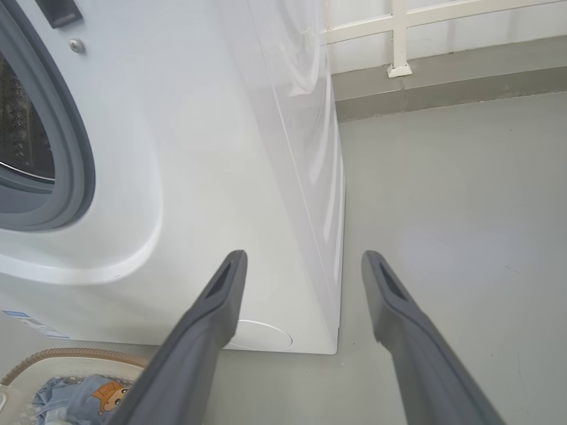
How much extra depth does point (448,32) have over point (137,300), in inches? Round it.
21 in
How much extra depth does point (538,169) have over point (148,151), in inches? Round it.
14 in
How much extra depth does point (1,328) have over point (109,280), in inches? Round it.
12 in
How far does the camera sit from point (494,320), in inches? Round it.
15 in
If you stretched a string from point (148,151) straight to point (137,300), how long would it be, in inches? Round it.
9 in
